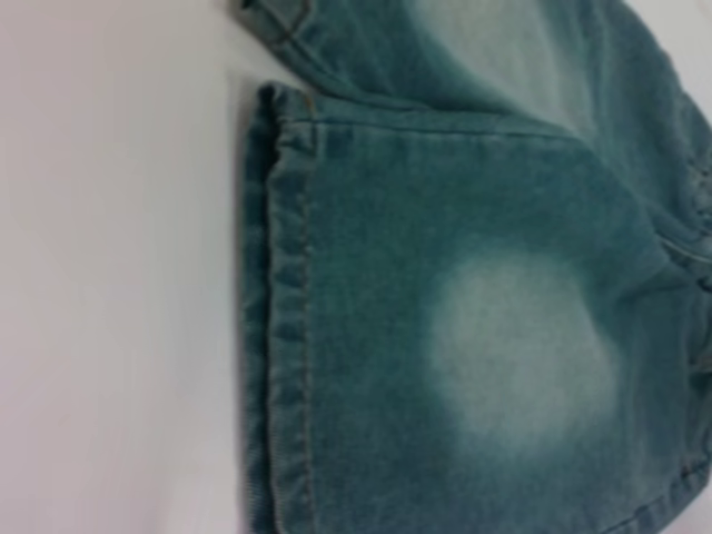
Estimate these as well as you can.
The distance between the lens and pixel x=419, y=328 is 27 centimeters.
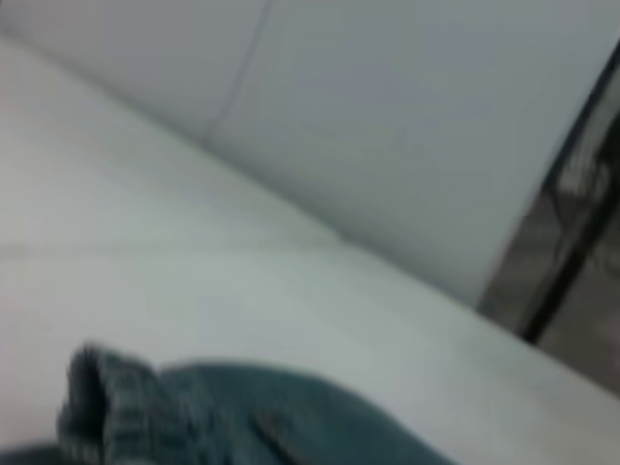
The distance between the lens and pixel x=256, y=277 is 73 centimeters.
